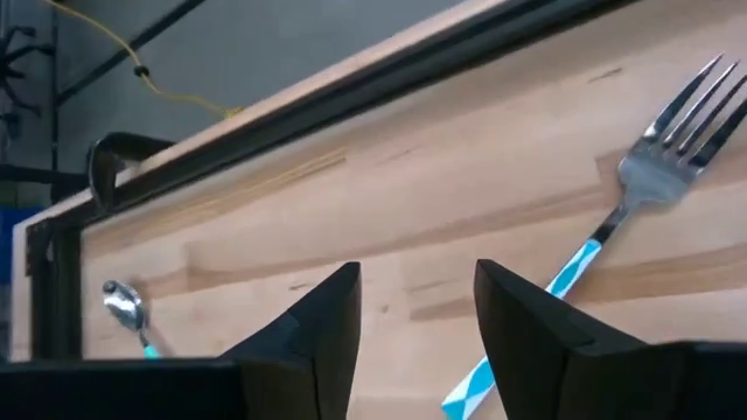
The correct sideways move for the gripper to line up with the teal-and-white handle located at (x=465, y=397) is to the right.
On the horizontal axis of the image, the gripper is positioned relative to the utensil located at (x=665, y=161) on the left.
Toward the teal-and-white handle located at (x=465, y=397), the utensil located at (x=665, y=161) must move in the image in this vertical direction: down.
